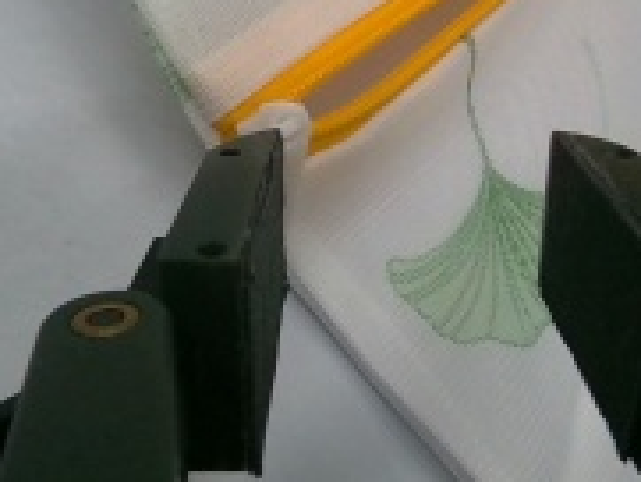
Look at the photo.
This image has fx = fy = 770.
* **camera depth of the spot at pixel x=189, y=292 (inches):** 3.0
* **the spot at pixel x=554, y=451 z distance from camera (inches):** 6.1
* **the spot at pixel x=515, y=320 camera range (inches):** 6.2
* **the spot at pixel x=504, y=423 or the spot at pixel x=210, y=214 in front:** spot at pixel x=210, y=214
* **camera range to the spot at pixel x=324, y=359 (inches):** 5.6
